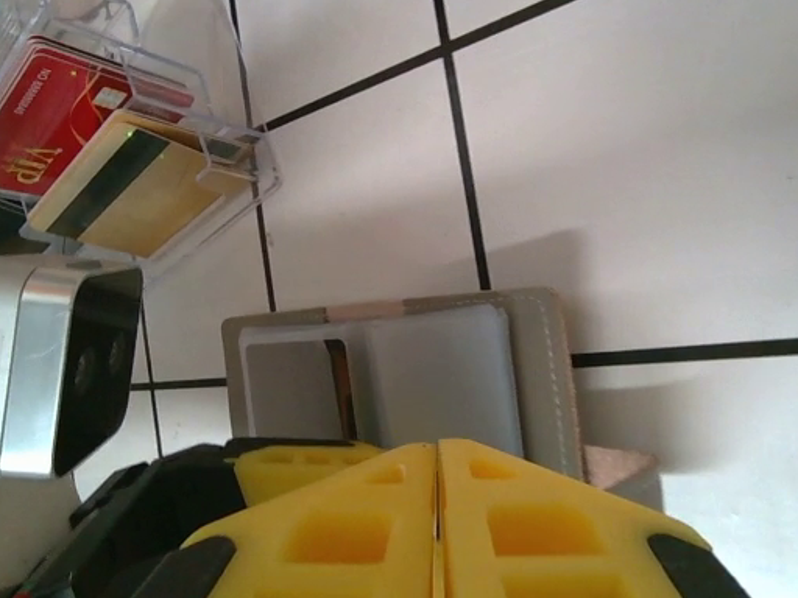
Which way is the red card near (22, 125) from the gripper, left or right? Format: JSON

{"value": "left"}

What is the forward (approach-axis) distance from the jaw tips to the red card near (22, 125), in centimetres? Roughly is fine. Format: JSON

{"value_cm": 15}

